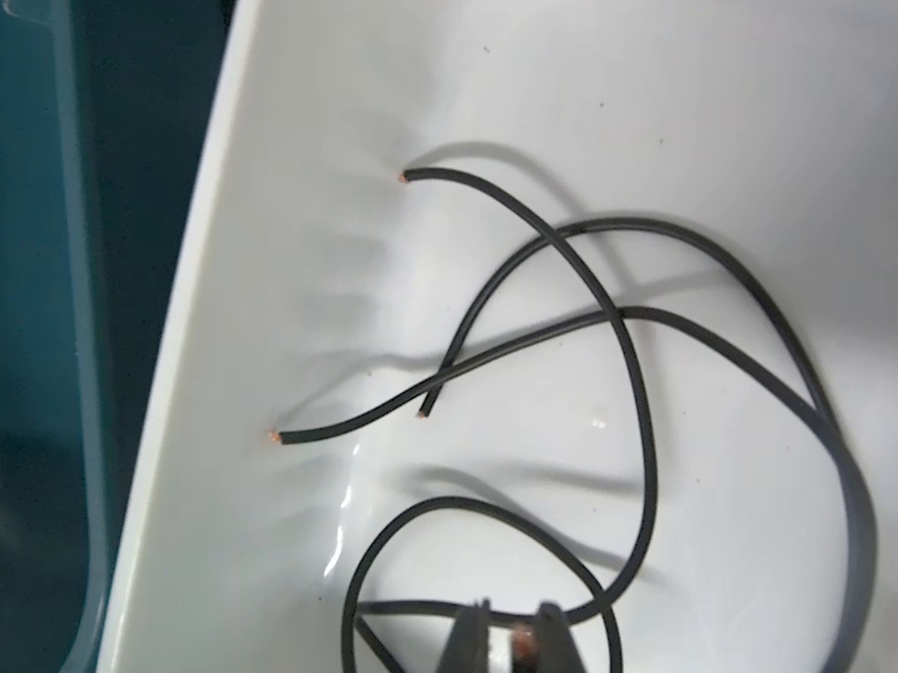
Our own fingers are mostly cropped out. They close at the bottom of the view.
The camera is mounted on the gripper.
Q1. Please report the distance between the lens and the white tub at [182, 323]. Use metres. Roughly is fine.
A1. Judging by eye, the white tub at [182, 323] is 0.13 m from the camera.

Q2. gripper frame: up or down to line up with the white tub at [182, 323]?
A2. In gripper coordinates, the vertical direction toward the white tub at [182, 323] is up.

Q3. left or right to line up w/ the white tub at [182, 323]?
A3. To center on the white tub at [182, 323], the arm must translate left.

